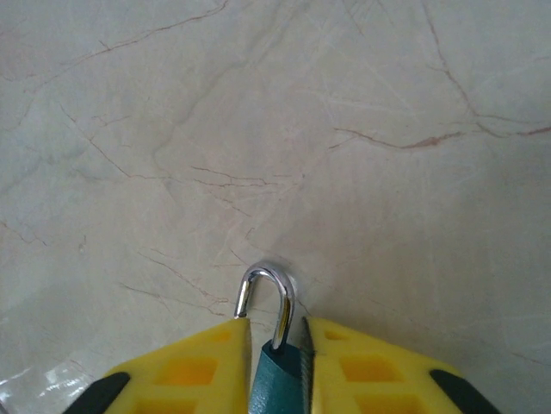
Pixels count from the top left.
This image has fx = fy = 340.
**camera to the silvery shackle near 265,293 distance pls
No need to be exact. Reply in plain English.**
It's roughly 11 cm from the lens.

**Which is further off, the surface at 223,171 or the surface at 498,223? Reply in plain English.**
I'd go with the surface at 223,171.

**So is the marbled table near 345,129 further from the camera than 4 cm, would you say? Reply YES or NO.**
YES

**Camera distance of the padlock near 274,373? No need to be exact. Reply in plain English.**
Looks like 10 cm.

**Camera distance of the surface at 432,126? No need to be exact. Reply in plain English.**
Maybe 8 cm.

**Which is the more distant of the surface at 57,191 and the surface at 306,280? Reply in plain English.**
That's the surface at 57,191.

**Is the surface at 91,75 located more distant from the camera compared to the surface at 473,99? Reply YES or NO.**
YES

